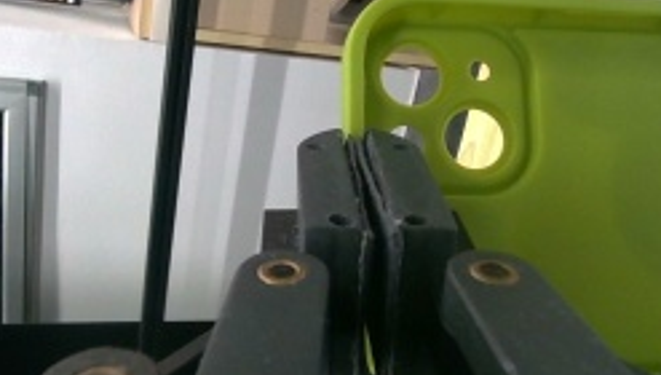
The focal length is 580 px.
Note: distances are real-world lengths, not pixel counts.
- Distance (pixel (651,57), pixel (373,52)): 49 millimeters
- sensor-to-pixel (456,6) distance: 97 millimeters
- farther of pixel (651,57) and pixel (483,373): Pixel (651,57)
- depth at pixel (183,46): 901 millimeters
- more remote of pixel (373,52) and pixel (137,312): Pixel (137,312)
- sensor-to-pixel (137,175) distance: 1245 millimeters
